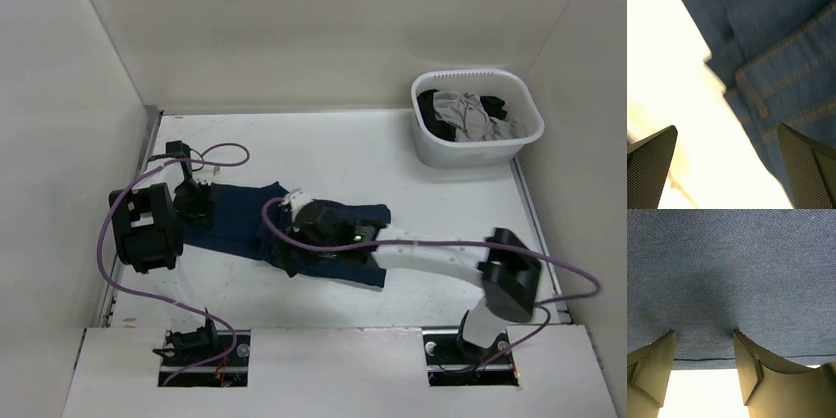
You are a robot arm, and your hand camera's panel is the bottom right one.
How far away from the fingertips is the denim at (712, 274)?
57 mm, roughly.
